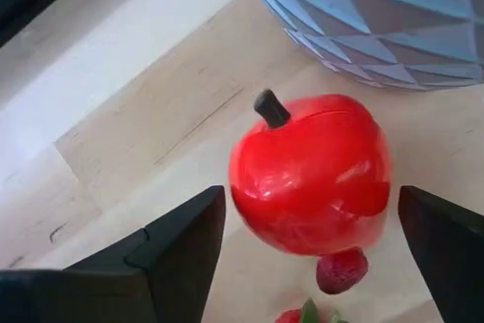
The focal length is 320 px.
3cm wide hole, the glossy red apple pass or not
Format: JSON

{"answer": false}

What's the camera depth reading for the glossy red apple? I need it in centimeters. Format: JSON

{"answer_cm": 9}

